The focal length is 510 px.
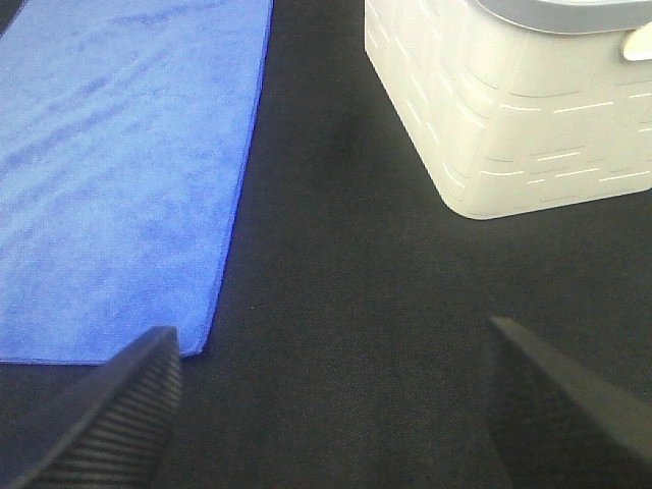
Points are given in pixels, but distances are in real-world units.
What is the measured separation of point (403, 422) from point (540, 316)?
0.130 meters

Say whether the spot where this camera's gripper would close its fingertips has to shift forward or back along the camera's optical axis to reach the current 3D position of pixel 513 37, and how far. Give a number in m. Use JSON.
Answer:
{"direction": "forward", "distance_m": 0.166}

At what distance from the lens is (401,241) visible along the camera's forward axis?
0.427 metres

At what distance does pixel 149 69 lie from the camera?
0.583m

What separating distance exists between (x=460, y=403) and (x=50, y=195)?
0.391 metres

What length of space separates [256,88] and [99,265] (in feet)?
0.850

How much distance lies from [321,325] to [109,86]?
0.375 m

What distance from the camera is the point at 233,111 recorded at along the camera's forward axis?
0.541 metres

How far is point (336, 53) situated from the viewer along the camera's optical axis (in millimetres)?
607

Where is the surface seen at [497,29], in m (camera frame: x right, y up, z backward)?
(0.097, 0.112, -0.291)

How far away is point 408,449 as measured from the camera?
1.071 ft

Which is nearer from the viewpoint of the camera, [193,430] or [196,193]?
[193,430]

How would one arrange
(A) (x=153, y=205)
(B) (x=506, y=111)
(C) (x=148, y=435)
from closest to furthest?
(C) (x=148, y=435), (B) (x=506, y=111), (A) (x=153, y=205)

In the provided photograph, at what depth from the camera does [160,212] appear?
45.5 cm

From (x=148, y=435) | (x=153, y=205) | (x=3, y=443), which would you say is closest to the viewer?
(x=3, y=443)

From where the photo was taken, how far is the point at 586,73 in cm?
30.6

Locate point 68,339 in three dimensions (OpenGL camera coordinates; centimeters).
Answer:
(-18.9, -8.3, -37.9)

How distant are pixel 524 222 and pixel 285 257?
202 millimetres

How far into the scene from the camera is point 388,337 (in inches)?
14.73

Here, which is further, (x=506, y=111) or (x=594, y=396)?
(x=506, y=111)

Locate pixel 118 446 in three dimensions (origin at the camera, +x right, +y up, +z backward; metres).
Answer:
(-0.035, -0.037, -0.088)

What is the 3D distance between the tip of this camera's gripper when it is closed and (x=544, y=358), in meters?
0.048

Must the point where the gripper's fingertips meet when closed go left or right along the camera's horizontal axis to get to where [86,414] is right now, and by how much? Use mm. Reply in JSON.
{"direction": "left", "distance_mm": 37}

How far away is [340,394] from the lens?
0.349m

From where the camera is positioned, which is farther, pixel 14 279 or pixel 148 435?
pixel 14 279

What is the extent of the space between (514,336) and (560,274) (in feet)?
1.073

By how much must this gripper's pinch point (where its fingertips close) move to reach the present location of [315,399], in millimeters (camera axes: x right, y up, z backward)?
(-8, -86, -227)
